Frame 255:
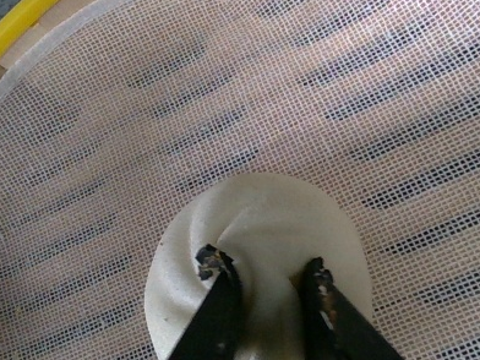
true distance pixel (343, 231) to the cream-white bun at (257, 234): 22 millimeters.
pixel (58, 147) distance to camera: 159 millimeters.
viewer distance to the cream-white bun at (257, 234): 93 millimeters.
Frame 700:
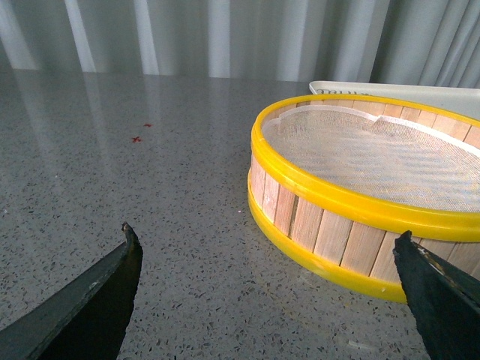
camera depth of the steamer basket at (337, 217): 174 millimeters.
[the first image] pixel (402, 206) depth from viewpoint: 132 millimeters.
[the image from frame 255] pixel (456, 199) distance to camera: 128 millimeters.
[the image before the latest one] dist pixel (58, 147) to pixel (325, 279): 107 millimeters.
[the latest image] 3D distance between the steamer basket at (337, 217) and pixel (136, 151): 255 millimeters.
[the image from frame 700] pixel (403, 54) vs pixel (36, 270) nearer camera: Pixel (36, 270).
